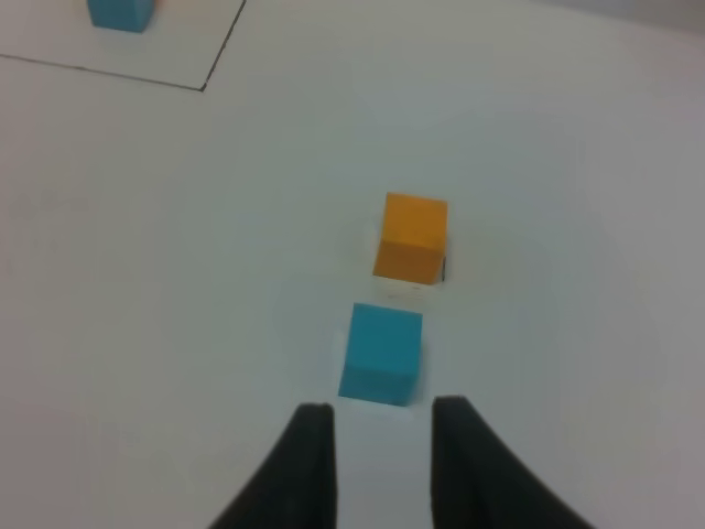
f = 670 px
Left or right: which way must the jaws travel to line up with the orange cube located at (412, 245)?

right

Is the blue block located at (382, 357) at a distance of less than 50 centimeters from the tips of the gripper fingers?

yep

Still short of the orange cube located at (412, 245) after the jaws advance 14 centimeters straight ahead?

yep

